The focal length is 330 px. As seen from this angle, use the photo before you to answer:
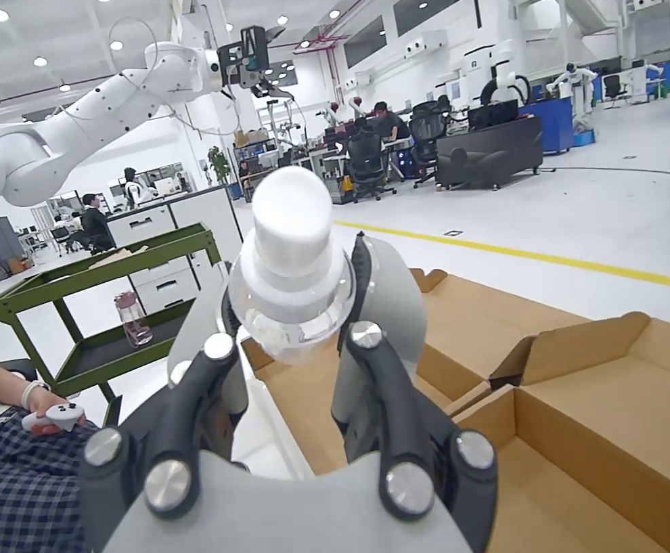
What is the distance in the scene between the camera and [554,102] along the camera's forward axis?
13.725ft

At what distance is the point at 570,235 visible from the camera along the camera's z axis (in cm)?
219.6

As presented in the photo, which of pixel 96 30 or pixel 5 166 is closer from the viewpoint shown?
pixel 5 166

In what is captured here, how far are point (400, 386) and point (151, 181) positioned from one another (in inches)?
281.99

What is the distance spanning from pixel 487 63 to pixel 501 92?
37.5 cm

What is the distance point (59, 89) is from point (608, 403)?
8.906 m

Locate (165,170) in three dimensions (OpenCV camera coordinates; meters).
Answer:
(-3.400, -2.096, 6.034)

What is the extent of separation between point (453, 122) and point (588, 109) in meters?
3.146

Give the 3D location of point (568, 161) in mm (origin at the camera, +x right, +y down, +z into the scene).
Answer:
(3051, -1500, 4293)

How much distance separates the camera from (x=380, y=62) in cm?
683.2

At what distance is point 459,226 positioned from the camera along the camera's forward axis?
113.86 inches

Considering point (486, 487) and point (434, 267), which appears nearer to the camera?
point (486, 487)

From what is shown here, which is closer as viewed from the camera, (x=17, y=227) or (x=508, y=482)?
(x=508, y=482)

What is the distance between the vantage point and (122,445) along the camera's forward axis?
0.065m

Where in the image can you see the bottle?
[292,202]

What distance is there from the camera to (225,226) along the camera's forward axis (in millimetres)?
2179

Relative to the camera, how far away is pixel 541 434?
331 millimetres

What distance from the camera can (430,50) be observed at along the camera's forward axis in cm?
605.4
